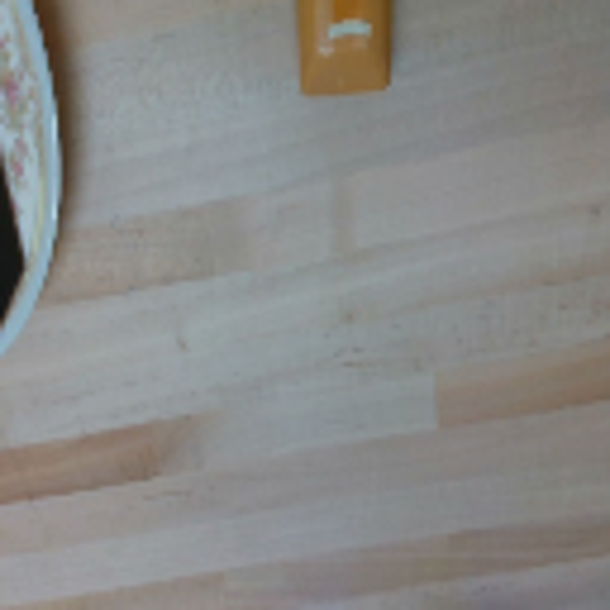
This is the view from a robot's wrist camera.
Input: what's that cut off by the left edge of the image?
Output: It's part of a plate with a floral pattern and a pale rim.
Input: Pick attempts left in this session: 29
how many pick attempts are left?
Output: 29 pick attempts
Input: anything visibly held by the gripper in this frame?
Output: No, nothing can be seen held in this view.
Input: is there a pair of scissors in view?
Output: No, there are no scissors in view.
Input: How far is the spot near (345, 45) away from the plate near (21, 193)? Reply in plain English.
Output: A straight line from the spot near (345, 45) to the plate near (21, 193) would be 7.5in long.
